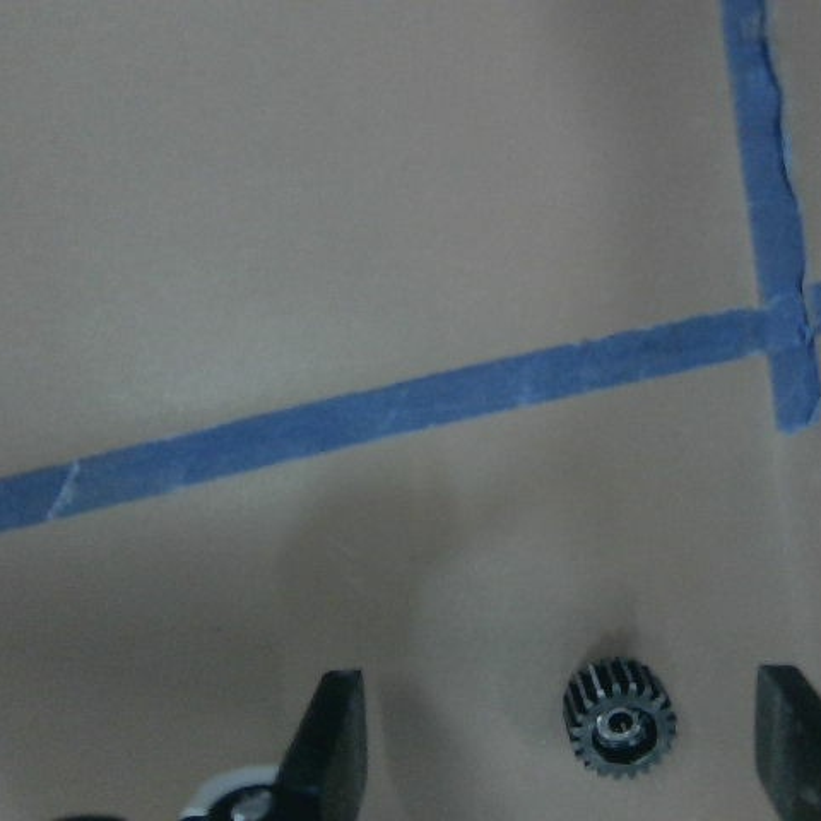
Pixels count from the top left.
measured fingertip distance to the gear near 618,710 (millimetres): 12
